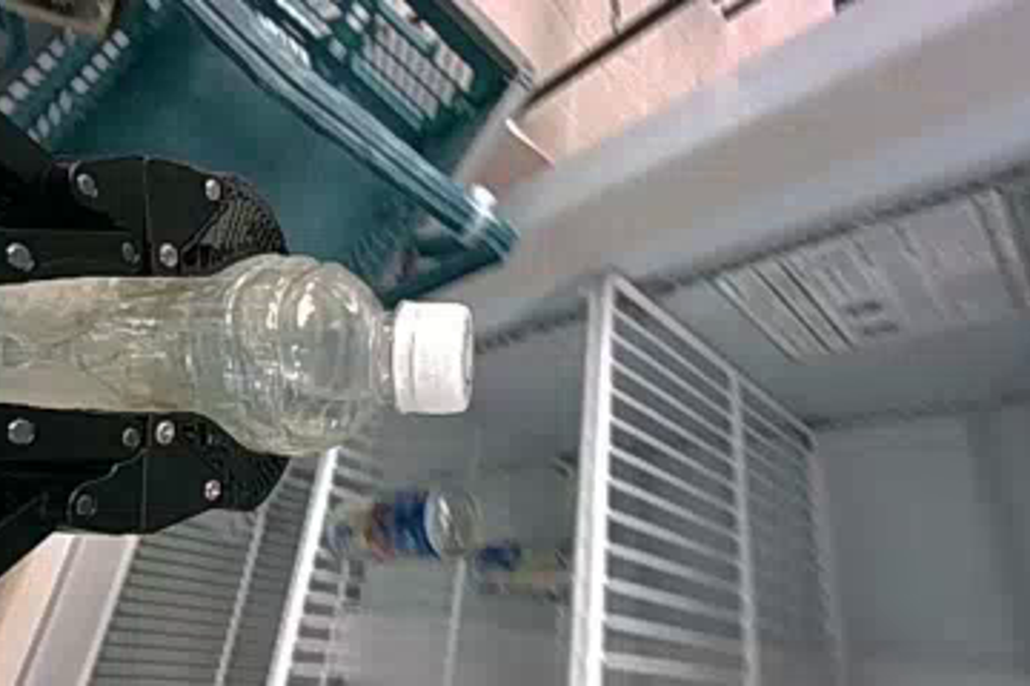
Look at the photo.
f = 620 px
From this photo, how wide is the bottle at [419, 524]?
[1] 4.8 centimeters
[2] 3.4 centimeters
1

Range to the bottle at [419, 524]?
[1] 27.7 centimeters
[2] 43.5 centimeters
2

